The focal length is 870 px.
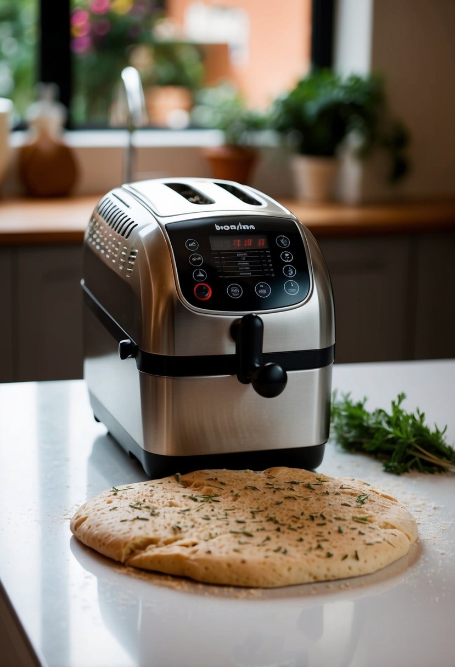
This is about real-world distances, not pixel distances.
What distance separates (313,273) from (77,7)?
2529 mm

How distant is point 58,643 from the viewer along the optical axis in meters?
0.64

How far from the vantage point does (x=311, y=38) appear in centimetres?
337

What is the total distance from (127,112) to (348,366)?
4.95 ft

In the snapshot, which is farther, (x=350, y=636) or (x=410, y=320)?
(x=410, y=320)

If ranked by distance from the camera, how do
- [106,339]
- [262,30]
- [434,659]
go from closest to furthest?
1. [434,659]
2. [106,339]
3. [262,30]

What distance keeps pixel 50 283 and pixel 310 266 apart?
1615 millimetres

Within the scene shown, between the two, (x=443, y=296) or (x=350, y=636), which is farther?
(x=443, y=296)

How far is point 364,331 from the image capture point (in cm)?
281

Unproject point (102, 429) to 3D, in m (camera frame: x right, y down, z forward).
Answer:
(-0.16, 0.13, 1.14)

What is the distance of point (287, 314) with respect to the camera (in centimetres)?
91

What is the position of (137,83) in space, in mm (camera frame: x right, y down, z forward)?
(-244, -680, 2355)

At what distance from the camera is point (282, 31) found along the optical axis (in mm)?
3453

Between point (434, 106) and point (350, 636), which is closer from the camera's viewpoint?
point (350, 636)

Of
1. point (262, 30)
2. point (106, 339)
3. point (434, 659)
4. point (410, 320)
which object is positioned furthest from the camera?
point (262, 30)

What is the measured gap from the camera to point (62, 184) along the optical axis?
2.96 metres

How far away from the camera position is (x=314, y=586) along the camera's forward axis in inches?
28.9

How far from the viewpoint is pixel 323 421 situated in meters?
0.97

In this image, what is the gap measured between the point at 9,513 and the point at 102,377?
0.24m

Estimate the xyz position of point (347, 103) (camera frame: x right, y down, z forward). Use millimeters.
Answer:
(413, -794, 2992)

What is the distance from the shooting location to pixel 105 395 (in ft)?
3.48

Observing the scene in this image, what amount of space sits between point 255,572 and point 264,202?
455 mm

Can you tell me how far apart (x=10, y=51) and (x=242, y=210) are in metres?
2.48
